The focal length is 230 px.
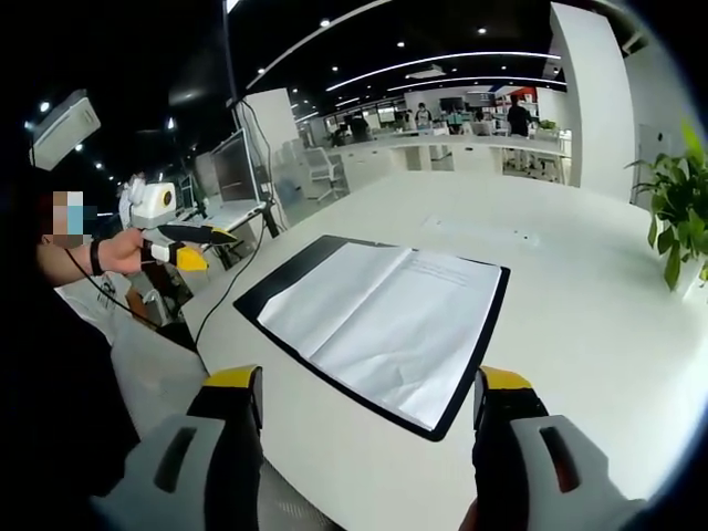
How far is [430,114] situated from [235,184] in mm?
5557

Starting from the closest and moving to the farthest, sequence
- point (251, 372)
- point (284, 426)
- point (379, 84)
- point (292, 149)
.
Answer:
point (251, 372) < point (284, 426) < point (292, 149) < point (379, 84)

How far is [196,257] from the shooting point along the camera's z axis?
0.801ft

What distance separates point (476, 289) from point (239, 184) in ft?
2.361

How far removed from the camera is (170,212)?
27.5 cm

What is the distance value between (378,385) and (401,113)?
5.899 meters

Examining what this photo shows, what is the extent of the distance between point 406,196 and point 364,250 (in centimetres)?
38.2

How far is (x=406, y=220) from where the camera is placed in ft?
2.030

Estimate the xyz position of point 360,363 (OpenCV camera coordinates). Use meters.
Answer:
(-0.003, 0.115, 0.273)

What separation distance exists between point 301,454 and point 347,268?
1.163ft

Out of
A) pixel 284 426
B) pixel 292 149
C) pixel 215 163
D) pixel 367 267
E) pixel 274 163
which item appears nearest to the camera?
pixel 284 426

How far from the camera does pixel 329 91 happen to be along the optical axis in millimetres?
4276

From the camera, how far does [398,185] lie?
0.936 m

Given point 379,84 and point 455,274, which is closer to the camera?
point 455,274

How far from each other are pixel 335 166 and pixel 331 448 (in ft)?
11.253

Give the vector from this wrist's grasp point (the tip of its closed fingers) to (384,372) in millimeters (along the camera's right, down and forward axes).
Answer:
(21, 58, 129)

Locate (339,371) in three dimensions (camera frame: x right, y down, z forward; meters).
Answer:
(-0.030, 0.125, 0.271)

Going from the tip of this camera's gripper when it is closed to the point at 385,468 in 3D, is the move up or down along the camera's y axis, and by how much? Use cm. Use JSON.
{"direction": "down", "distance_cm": 13.4}

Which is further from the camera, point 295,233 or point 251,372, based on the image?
point 295,233

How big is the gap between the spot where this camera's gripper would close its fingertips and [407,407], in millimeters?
124

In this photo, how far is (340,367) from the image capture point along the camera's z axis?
0.275m

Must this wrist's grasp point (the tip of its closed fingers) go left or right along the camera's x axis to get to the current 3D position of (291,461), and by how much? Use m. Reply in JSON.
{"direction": "left", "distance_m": 0.083}

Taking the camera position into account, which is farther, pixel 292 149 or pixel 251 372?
pixel 292 149

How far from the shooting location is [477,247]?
1.452ft

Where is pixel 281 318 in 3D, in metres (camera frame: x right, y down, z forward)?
(-0.143, 0.084, 0.389)

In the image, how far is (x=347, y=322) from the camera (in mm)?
341

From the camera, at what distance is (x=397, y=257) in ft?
1.496
